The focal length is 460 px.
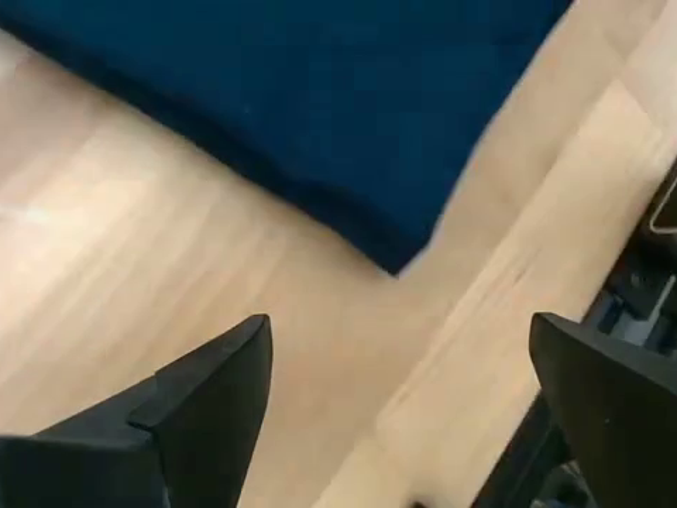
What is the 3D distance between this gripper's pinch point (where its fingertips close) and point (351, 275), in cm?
4.3

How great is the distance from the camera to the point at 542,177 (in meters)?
0.175

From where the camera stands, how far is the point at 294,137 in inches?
5.74

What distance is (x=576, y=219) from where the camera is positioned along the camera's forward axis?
0.178 meters

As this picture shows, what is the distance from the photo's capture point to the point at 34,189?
0.126 metres

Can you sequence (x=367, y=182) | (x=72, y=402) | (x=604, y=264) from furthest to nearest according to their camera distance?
(x=604, y=264), (x=367, y=182), (x=72, y=402)

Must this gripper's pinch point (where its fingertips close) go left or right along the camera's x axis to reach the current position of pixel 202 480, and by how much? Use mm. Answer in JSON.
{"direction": "left", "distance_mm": 36}

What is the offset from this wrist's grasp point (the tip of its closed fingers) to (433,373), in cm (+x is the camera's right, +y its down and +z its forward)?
(1.8, 2.0, 4.5)

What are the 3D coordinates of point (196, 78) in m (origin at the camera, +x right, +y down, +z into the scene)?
(-0.042, -0.053, 0.139)

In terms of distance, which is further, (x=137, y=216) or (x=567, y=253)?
(x=567, y=253)

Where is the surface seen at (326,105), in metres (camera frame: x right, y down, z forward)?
(-0.004, -0.049, 0.151)

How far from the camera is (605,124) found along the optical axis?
0.616 ft

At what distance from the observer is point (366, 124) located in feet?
0.505

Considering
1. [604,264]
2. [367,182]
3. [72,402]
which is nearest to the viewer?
[72,402]

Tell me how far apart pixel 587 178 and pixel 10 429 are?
0.688 ft

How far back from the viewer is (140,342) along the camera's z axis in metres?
0.129

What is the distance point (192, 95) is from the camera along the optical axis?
0.138m

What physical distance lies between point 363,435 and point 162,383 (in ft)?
0.291

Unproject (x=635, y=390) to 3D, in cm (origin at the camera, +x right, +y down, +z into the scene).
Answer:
(4.6, 2.1, 6.9)

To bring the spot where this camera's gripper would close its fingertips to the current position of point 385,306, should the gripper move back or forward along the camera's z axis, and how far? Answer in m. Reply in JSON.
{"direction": "forward", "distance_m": 0.042}

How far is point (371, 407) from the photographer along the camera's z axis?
0.146 metres

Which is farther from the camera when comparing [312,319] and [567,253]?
[567,253]

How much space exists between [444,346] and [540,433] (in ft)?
0.163

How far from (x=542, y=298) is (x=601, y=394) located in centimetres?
9.7

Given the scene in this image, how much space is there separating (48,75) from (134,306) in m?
0.068

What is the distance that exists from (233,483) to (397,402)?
76mm

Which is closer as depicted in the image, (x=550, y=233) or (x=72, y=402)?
(x=72, y=402)
